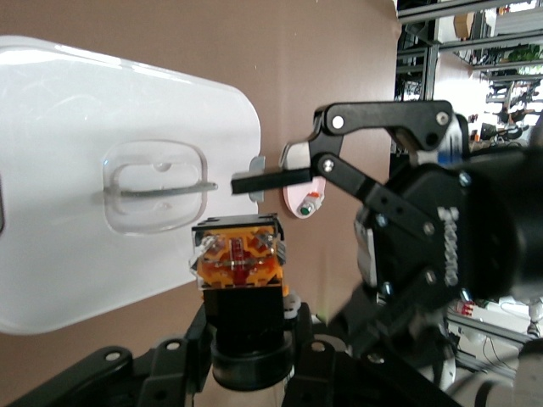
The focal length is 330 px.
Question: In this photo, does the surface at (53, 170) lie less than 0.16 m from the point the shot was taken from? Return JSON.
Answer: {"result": false}

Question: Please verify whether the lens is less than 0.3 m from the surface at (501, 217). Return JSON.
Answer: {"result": true}

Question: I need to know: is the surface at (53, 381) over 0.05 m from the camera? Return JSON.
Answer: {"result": true}

